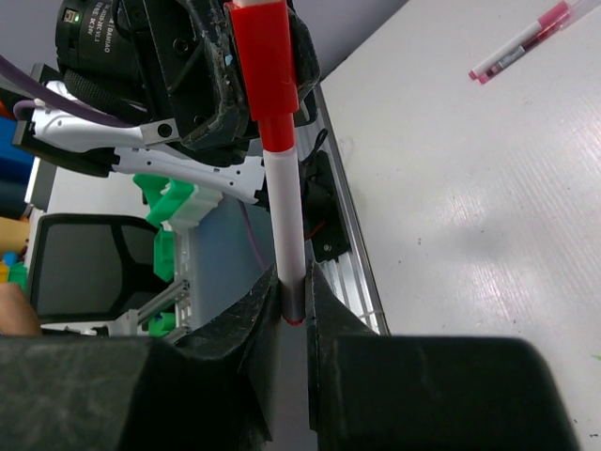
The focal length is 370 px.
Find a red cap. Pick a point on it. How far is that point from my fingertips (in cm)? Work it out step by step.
Where the fingertips would meet: pixel (294, 269), depth ≈ 14.9 cm
Red cap: pixel (261, 27), depth ≈ 7.6 cm
Forward = object depth − fingertip depth = 7.6 − 14.9 = -7.3 cm
Right of the fingertips ≈ -0.4 cm
Down from the fingertips ≈ -5.9 cm
Straight-line distance = √(forward² + right² + down²) = √((-7.3)² + (-0.4)² + (-5.9)²) = 9.4 cm
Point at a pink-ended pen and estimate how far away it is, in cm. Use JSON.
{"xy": [543, 23], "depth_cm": 44.3}
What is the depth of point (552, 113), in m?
0.418
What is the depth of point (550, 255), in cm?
39.1
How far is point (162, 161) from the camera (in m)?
0.459
